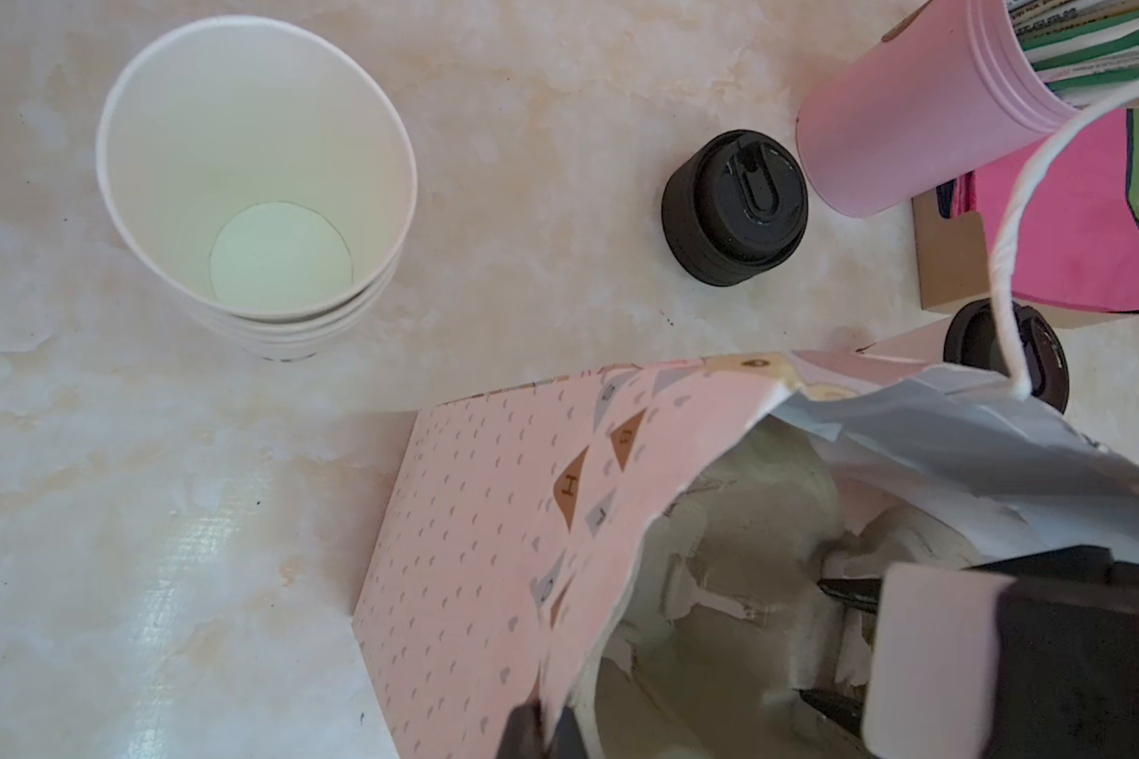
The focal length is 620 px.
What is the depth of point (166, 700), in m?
0.291
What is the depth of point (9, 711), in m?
0.270
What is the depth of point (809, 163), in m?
0.476
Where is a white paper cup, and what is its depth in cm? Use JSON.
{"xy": [255, 149], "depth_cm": 24.1}
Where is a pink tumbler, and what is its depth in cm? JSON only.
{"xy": [942, 99], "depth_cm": 38.1}
